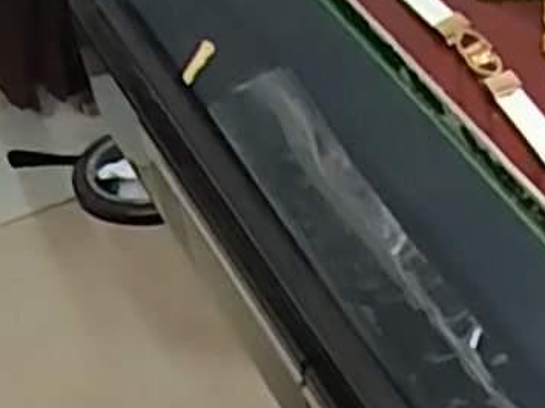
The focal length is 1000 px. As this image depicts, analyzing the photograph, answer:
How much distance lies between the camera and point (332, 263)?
1.082ft

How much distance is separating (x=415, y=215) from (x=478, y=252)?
2.7 cm

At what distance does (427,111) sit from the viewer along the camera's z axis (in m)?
0.371

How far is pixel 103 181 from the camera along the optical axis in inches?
27.21

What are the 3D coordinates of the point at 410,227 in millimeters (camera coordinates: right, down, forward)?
(46, 8, 328)

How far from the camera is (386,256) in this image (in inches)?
12.64

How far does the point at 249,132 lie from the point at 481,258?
4.31 inches

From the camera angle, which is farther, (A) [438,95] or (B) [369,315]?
(A) [438,95]

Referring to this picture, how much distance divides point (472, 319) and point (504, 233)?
37mm

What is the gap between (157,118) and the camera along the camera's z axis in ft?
1.603

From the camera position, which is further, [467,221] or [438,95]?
[438,95]

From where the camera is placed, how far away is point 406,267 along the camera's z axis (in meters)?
0.317

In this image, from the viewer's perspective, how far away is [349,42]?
41.0 cm

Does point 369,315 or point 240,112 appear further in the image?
point 240,112

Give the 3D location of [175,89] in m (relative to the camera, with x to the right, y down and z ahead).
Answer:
(-0.039, -0.047, 0.423)

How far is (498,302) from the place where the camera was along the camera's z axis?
30.1 cm

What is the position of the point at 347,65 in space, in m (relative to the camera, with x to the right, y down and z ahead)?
(0.030, -0.055, 0.398)

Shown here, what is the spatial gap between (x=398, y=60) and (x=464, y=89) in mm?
34

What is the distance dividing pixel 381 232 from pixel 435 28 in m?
0.111

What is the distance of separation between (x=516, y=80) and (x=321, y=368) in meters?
0.131

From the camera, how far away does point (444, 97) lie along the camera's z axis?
376 mm
